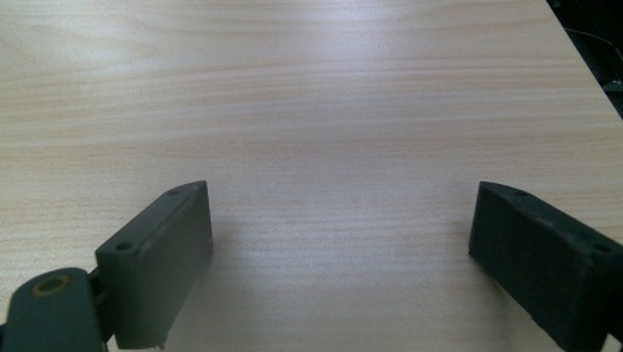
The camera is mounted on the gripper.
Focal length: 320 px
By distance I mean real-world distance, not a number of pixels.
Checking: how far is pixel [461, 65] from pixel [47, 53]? 18.7 centimetres
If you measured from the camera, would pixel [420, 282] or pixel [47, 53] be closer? Pixel [420, 282]
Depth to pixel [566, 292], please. 6.1 centimetres
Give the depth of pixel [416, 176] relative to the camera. 11.6 centimetres
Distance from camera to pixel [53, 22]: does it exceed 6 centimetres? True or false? True
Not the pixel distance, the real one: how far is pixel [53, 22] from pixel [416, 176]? 18.4 centimetres
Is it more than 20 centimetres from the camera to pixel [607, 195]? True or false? False
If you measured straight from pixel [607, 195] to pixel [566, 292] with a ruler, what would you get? 7.7 centimetres
